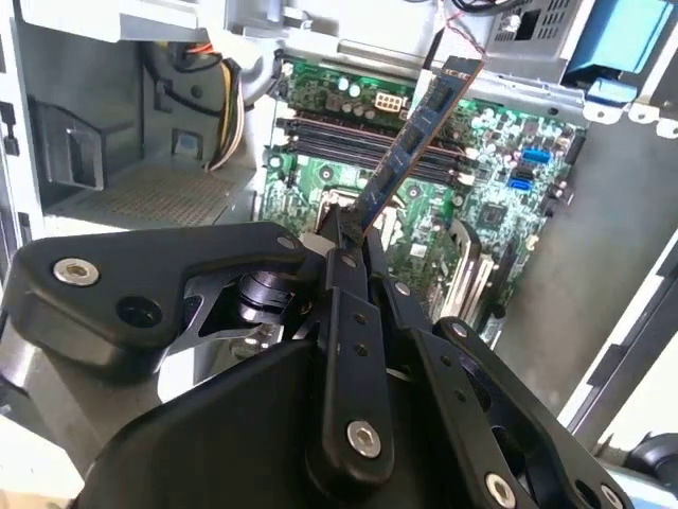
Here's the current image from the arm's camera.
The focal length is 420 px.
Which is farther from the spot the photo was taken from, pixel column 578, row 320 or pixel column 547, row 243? pixel column 547, row 243
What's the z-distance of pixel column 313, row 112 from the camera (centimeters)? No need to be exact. 32
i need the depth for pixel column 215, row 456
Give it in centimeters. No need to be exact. 6
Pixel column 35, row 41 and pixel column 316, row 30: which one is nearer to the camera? pixel column 35, row 41
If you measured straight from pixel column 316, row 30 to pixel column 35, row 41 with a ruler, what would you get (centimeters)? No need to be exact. 19
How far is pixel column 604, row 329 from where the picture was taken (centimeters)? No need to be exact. 27
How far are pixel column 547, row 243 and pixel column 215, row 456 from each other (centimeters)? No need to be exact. 36
